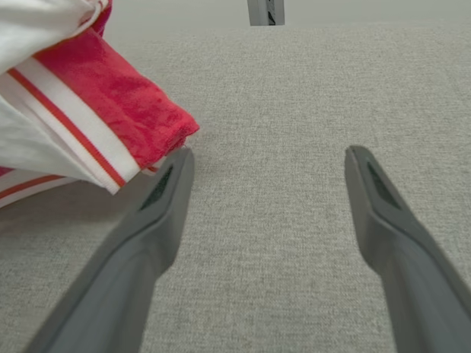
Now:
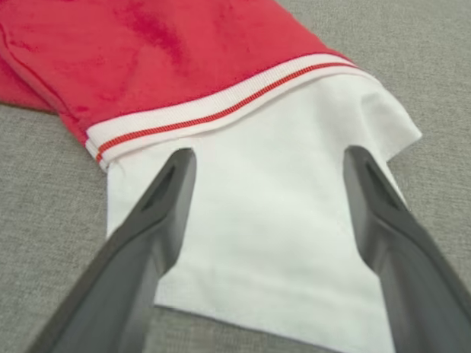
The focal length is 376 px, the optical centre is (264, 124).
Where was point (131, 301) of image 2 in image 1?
on the gripper
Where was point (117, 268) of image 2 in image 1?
on the gripper
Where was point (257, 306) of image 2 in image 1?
out of view
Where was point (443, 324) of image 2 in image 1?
on the gripper
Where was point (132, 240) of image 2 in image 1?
on the gripper
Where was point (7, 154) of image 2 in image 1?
hidden
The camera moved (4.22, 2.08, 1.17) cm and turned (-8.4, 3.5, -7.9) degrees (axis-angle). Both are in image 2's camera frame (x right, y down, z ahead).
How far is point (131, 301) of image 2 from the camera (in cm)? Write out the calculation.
Same point in image 1: it moves with the camera, so can't triangulate
Estimated depth ≈ 6.5 cm
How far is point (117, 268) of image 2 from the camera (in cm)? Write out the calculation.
Same point in image 1: it moves with the camera, so can't triangulate
Estimated depth ≈ 6.8 cm
